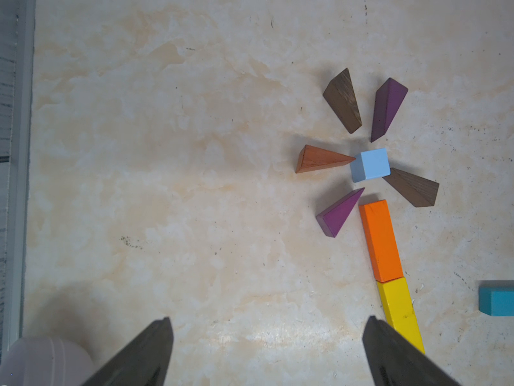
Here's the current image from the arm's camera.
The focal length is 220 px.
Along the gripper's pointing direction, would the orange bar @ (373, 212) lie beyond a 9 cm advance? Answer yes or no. Yes
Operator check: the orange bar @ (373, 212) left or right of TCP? Right, that's it.
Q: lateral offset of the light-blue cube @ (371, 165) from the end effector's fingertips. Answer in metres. 0.122 m to the right, roughly.
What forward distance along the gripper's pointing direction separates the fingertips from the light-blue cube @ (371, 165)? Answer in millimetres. I'd say 171 mm.
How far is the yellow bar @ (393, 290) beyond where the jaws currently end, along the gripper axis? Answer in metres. The yellow bar @ (393, 290) is 0.122 m ahead.
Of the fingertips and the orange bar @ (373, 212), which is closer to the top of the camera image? The orange bar @ (373, 212) is closer to the top edge than the fingertips.
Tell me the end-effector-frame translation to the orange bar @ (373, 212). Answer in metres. Move the gripper 0.132 m to the right, 0.035 m down and 0.162 m forward.
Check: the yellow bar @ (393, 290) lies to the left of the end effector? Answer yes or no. No
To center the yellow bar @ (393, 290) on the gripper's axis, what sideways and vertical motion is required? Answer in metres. To center the yellow bar @ (393, 290) on the tool axis, the gripper moves 0.153 m to the right and 0.110 m down.
